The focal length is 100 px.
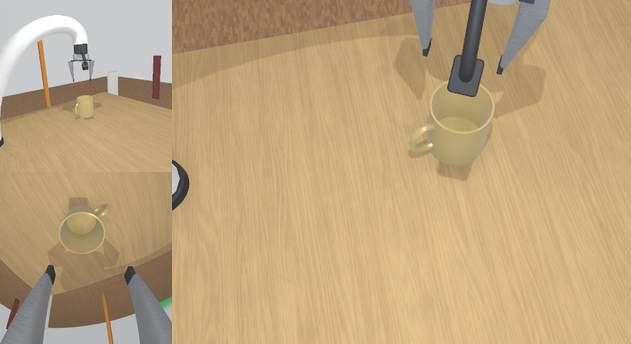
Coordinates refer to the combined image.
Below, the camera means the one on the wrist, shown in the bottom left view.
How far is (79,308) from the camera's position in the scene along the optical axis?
8.344ft

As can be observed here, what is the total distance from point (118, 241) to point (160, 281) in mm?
2622

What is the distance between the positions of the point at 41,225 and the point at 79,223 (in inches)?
4.52

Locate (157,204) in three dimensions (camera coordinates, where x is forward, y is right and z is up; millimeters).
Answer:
(226, 233, 172)

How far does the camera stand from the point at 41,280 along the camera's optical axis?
8.4cm

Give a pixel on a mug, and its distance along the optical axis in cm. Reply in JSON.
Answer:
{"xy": [83, 229], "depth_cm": 27.5}

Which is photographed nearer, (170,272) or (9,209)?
(9,209)

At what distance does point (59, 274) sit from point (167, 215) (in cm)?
48.5

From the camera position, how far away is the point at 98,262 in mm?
362

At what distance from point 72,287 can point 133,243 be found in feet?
1.076

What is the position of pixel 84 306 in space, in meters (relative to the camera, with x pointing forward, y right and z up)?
(2.442, -0.040, -1.297)

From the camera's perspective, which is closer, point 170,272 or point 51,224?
point 51,224

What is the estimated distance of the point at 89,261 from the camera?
14.07 inches

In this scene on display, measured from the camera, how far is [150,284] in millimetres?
2048

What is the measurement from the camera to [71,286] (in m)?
0.444

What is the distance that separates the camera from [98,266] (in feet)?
1.227

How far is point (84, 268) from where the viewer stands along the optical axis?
0.376m

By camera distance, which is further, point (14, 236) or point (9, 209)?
point (14, 236)
